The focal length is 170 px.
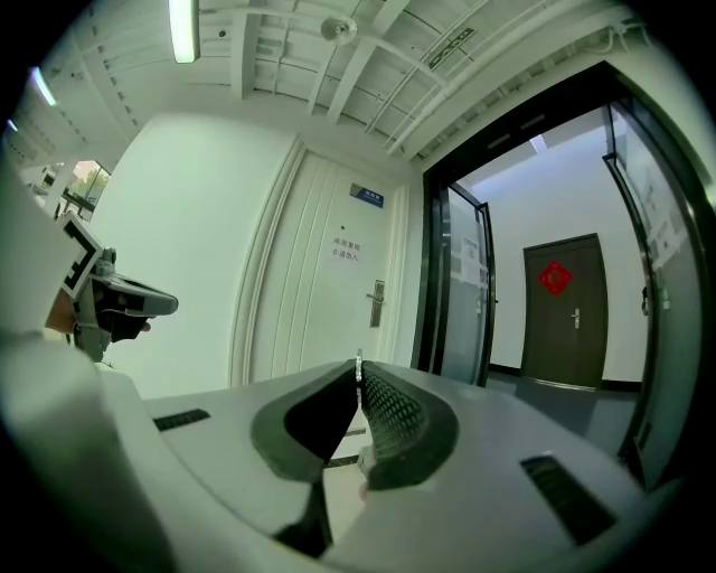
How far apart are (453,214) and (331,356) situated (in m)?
1.556

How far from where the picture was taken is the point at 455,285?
126.3cm

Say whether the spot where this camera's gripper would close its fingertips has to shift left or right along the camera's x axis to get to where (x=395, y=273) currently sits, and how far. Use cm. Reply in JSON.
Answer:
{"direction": "right", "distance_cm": 27.0}

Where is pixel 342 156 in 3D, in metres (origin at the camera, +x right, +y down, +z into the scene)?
(-0.138, -1.022, 1.187)

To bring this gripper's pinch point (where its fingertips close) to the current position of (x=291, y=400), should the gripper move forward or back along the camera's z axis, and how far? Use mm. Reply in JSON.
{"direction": "back", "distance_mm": 48}

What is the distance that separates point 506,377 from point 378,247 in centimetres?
324.2

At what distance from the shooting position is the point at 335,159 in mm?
1157

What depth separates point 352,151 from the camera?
1.230m

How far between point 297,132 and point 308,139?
0.104m

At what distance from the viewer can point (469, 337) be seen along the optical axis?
1.290 meters

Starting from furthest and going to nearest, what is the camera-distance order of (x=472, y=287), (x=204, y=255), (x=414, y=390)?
(x=472, y=287) → (x=204, y=255) → (x=414, y=390)

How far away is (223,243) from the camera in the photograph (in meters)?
0.784

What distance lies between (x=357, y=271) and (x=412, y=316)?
1.827ft

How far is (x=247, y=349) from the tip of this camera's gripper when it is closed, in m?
0.988

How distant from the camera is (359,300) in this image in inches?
44.91

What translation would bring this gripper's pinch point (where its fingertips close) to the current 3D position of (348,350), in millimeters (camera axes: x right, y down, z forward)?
(-68, 404, 965)

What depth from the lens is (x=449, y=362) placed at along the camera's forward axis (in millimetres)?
1162

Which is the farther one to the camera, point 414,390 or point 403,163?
point 403,163

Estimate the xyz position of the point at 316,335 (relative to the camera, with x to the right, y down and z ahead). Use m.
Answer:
(-0.270, 0.329, 0.998)

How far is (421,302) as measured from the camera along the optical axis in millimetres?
1281

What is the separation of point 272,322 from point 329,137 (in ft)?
4.915

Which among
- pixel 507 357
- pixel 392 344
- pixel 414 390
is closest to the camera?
pixel 414 390

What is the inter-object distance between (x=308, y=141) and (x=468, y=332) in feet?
6.757

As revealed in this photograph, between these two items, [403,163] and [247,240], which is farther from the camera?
[403,163]

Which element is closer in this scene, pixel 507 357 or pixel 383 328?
pixel 383 328

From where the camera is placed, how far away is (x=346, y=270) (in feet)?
3.693

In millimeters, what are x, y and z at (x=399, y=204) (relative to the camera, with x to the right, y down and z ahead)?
(339, -657, 1339)
